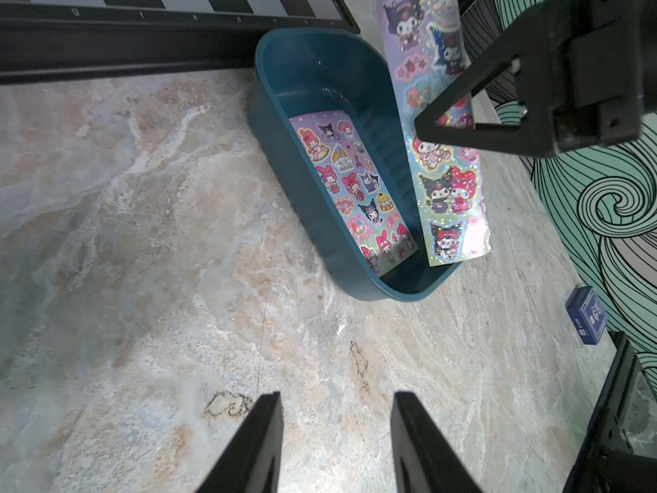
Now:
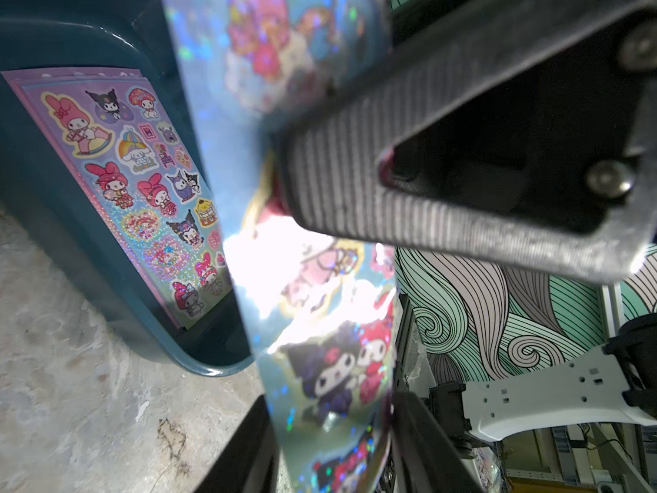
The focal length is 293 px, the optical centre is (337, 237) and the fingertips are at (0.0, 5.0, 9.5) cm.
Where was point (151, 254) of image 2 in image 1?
[348, 224]
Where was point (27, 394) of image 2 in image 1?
[286, 291]
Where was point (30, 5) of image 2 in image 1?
[296, 82]
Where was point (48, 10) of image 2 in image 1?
[303, 84]
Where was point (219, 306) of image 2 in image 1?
[394, 270]
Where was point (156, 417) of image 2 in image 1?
[349, 338]
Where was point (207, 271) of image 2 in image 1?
[384, 243]
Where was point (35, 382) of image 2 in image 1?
[290, 285]
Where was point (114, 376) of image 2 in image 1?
[326, 298]
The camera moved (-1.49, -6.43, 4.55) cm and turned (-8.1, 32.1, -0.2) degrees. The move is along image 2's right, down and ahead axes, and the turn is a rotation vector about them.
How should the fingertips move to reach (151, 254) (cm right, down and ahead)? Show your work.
Same point in image 1: (348, 224)
Lens distortion: small
Corrected for the turn = (348, 224) rotated by (8.1, -32.1, 0.2) degrees = (166, 175)
Disparity in y = 175 − 254 = -79 px
Pixels from centre = 175 − 237 = -62 px
Depth = (focal length × move down − pixels from centre × move ahead) ÷ disparity = (293 × (-6.43) − (-62) × 4.55) ÷ (-79) = (-1883.99 − (-282.1)) ÷ (-79) = -1601.89 ÷ (-79) = 20.3 cm
Right of the camera = (x − centre x) × depth ÷ focal length = (151 − 337) × 20.3 ÷ 293 = -12.9 cm
Down from the camera = (y − centre y) × depth ÷ focal length = (254 − 237) × 20.3 ÷ 293 = 1.2 cm
Offset = (right, down, depth) − fingertips = (-12.9, 1.2, 20.3) − (0.0, 5.0, 9.5) = (-12.9, -3.8, 10.8) cm
Between the fingers? no
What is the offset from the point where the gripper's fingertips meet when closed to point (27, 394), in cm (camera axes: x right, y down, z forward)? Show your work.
Same point in image 1: (286, 291)
Lens distortion: small
Corrected for the turn = (286, 291) rotated by (8.1, -32.1, 0.2) degrees = (76, 258)
Disparity in y = 258 − 394 = -136 px
Pixels from centre = 258 − 237 = 21 px
Depth = (focal length × move down − pixels from centre × move ahead) ÷ disparity = (293 × (-6.43) − 21 × 4.55) ÷ (-136) = (-1883.99 − 95.55) ÷ (-136) = -1979.54 ÷ (-136) = 14.6 cm
Right of the camera ≈ -15.6 cm
Down from the camera ≈ 7.3 cm
Offset = (right, down, depth) − fingertips = (-15.6, 7.3, 14.6) − (0.0, 5.0, 9.5) = (-15.6, 2.3, 5.1) cm
Between the fingers? no
